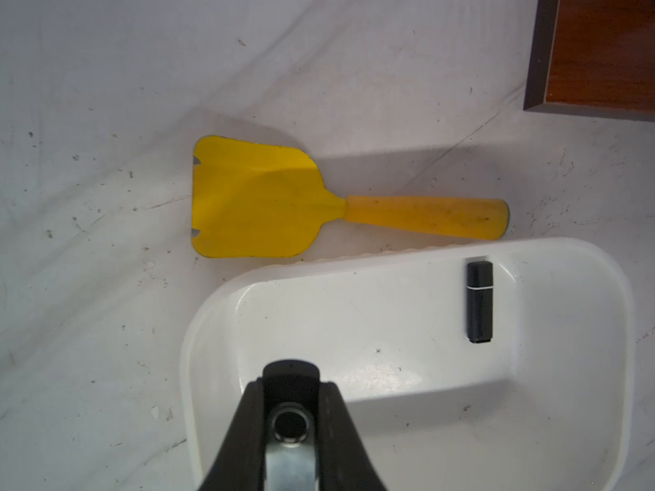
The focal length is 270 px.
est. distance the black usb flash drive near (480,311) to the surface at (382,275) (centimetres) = 8
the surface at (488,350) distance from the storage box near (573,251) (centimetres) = 10
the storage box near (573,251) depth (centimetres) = 16
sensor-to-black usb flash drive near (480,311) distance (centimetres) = 22
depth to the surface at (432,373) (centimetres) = 23
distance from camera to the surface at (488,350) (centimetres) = 23
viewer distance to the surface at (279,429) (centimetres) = 8
